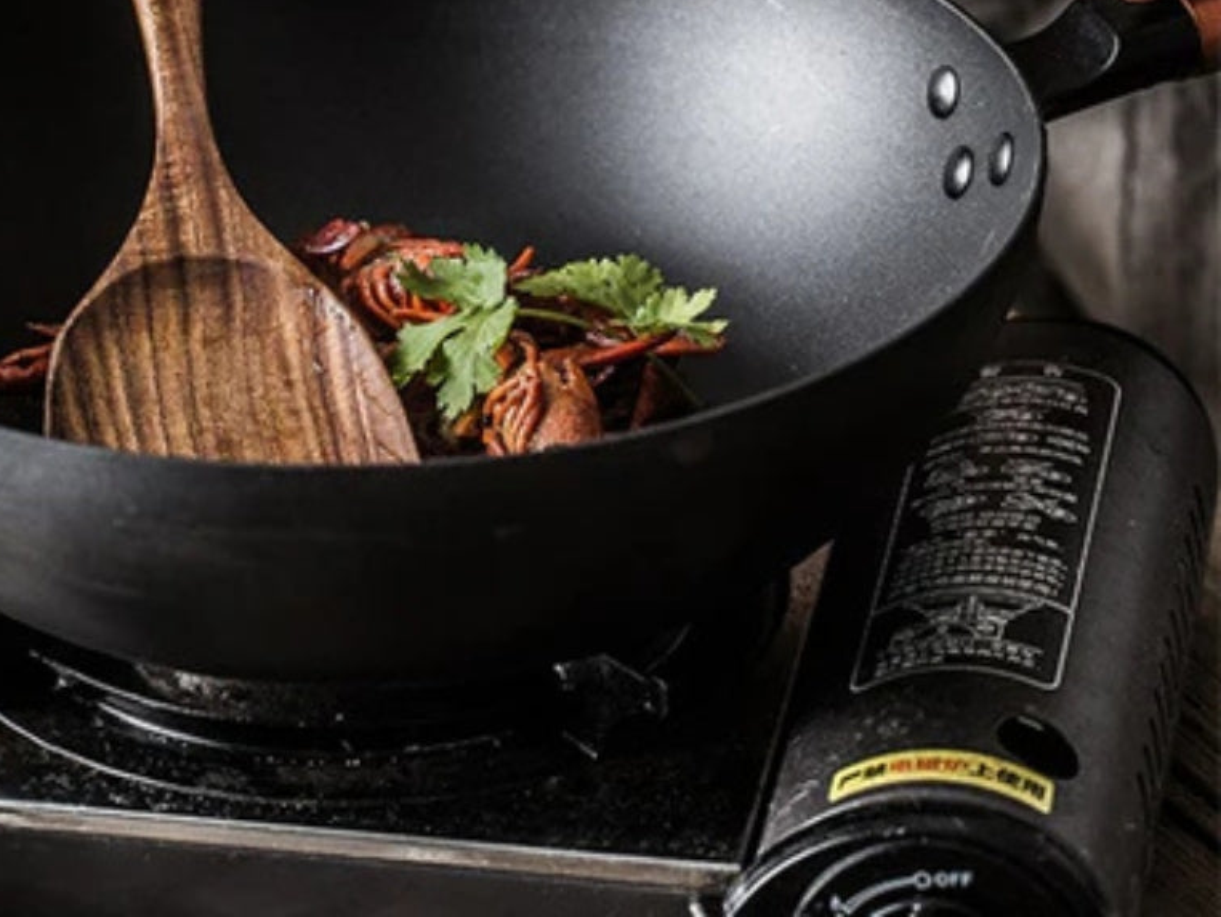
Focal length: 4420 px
**If you measured straight from the cilantro sprig at (497, 311) to the wok rim at (361, 473) with a ruler, what would you get in m? Just the number.**
0.162

**Which one is farther, camera-wise: the wok rim or the wooden spatula?**
wooden spatula

**What is the distance between the wooden spatula at (205, 258) and the black handle grip at (1109, 50), measured point to point in m? Just the number.**
0.228

**Is the cilantro sprig at (497, 311) at less than 0.8 metres from the camera? Answer yes or no.**
no

